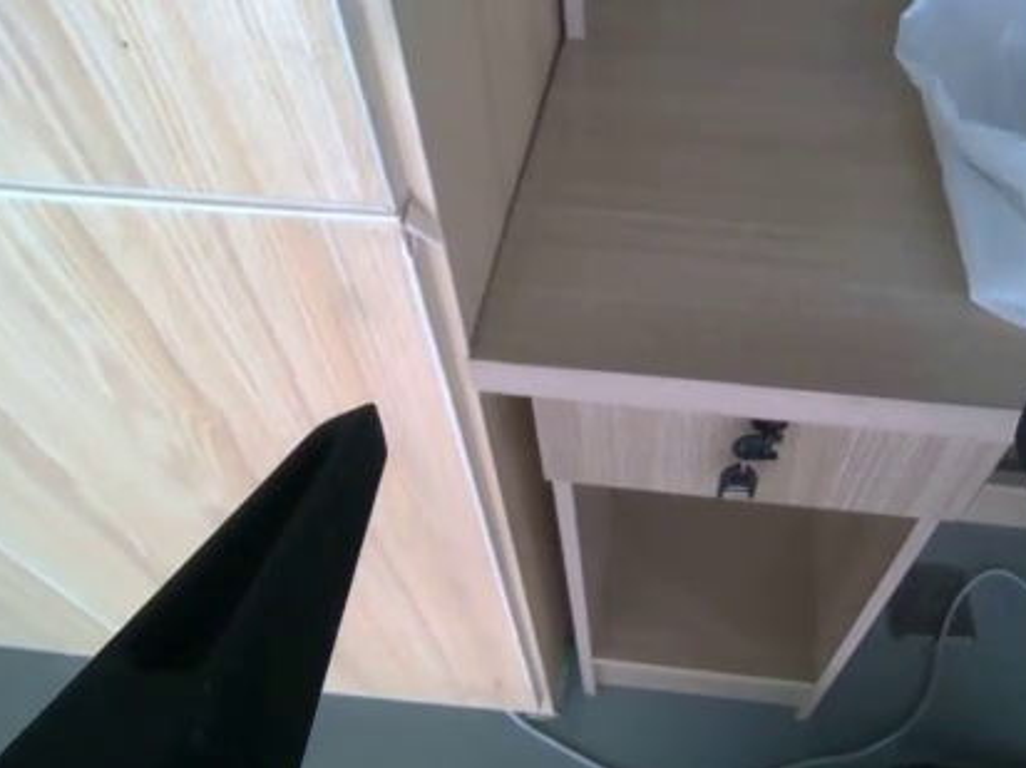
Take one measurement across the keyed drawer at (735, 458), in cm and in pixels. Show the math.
Real span: about 27.4 cm
Edge pixels: (539, 440), (984, 481)
Apparent span = sqrt((984 - 539)^2 + (481 - 440)^2) = 447 px
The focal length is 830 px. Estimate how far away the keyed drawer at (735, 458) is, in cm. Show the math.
Depth = focal length * real span / apparent span = 830 * 27.4 / 447 = 50.9 cm
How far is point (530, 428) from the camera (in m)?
0.58
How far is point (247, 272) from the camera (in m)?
0.38
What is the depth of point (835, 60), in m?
0.60
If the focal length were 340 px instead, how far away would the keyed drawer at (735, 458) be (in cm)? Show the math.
Depth = focal length * real span / apparent span = 340 * 27.4 / 447 = 20.8 cm
